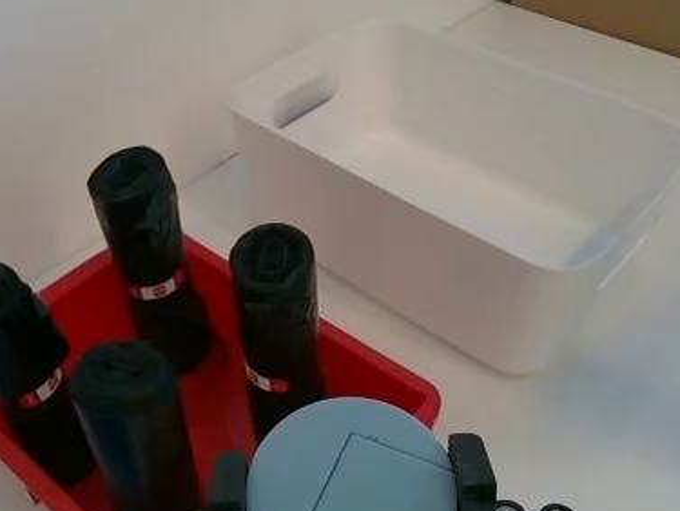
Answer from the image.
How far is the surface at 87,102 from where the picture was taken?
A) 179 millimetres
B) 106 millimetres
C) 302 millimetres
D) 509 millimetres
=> D)
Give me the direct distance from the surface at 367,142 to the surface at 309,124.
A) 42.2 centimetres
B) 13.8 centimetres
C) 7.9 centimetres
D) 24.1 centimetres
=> C)
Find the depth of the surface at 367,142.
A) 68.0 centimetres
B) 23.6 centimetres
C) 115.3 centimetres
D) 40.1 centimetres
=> A)
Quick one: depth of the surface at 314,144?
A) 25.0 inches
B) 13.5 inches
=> A)
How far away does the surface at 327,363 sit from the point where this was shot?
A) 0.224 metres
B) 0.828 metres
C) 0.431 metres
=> C)
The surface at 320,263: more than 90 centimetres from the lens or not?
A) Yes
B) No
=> B)
